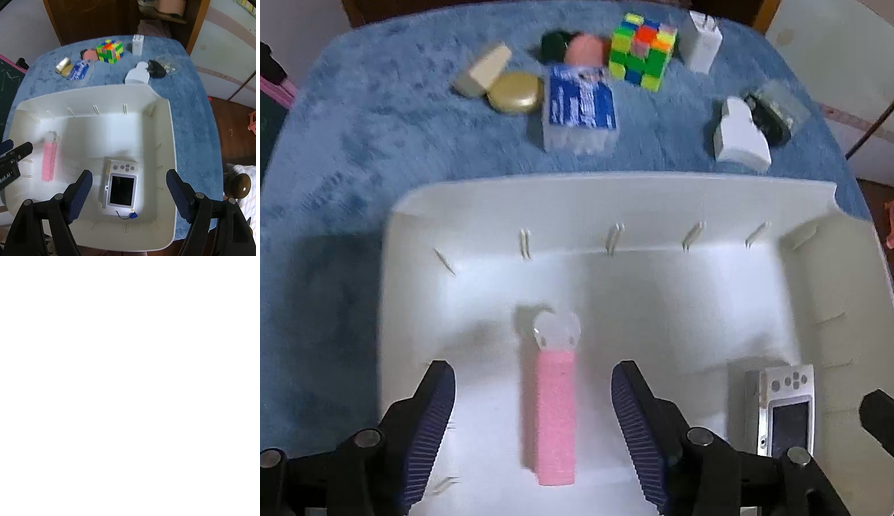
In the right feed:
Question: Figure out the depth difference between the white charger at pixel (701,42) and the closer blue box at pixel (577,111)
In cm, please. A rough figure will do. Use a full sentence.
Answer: The distance from the camera to the white charger at pixel (701,42) exceeds that to the blue box at pixel (577,111) by 5 cm.

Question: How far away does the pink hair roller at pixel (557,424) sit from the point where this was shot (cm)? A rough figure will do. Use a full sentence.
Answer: The distance between the lens and the pink hair roller at pixel (557,424) is 18 cm.

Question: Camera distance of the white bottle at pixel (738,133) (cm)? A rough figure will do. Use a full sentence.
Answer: The camera is separated from the white bottle at pixel (738,133) by 28 cm.

